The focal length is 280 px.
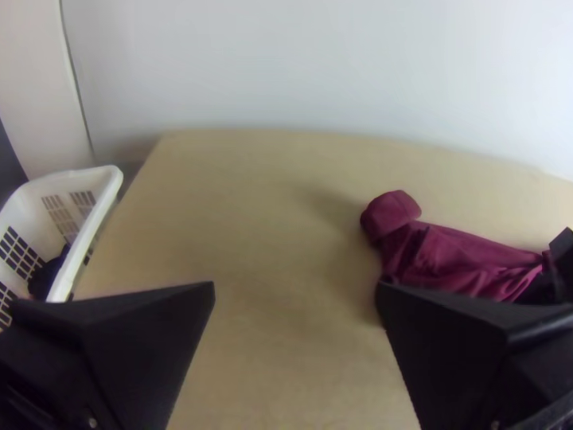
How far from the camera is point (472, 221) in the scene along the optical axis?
37.8 centimetres

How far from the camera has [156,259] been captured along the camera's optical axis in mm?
315

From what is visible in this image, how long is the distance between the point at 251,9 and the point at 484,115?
2.005 feet

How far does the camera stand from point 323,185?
1.389ft

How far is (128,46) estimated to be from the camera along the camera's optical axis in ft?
1.57

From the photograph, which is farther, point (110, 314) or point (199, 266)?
point (199, 266)

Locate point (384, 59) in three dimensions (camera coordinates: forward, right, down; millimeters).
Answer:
(491, 207, -334)

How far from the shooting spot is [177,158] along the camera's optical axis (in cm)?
47.0

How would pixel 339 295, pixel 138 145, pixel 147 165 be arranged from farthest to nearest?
pixel 138 145 → pixel 147 165 → pixel 339 295

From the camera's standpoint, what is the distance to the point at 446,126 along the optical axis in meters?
0.58

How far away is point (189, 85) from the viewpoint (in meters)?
0.56

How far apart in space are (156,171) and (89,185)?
153 mm

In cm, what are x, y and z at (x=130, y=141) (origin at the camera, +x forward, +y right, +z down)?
(68.5, -45.1, -21.4)

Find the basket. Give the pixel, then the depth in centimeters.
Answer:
(107, 185), 38.4 centimeters

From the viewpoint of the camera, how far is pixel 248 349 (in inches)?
9.68

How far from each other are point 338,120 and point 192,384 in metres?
0.59

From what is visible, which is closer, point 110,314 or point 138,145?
point 110,314

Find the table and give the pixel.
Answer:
(266, 215)

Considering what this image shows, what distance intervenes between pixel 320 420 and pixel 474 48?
731 mm
